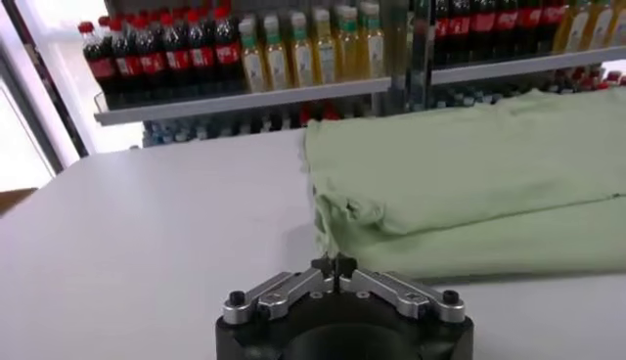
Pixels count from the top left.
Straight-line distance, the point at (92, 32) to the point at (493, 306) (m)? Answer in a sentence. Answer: The actual distance between the point at (92, 32) and the point at (493, 306) is close to 1.127 metres.
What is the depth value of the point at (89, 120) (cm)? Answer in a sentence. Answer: The estimated depth of the point at (89, 120) from the camera is 157.9 centimetres.
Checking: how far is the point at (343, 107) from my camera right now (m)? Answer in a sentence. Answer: The point at (343, 107) sits 1.221 metres from the camera.
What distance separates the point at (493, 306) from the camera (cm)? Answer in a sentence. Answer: Measured from the camera, the point at (493, 306) is 20.2 centimetres away.
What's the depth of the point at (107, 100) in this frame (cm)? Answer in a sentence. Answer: In this image, the depth of the point at (107, 100) is roughly 96.1 centimetres.
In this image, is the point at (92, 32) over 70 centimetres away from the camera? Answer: yep
